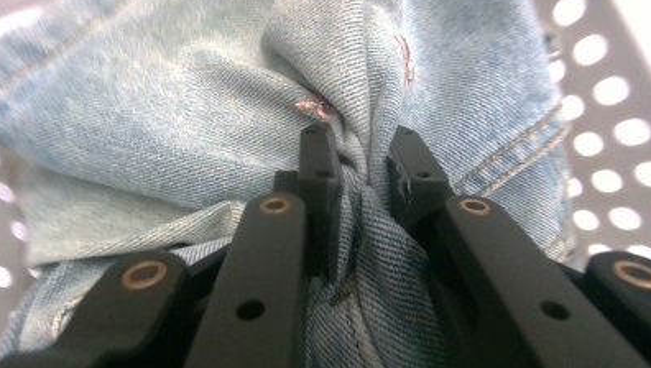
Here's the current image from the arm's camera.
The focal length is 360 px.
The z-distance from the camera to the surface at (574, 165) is 136 mm.
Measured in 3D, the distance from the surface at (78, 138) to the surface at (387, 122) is 92 mm.
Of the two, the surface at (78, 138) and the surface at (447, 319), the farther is the surface at (78, 138).
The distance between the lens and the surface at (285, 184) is 93 mm.
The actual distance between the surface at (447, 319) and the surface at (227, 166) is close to 70 mm.
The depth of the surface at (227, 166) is 104 mm.
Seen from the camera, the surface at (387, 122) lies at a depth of 101 mm.
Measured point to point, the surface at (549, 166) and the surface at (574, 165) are 39 mm apart.
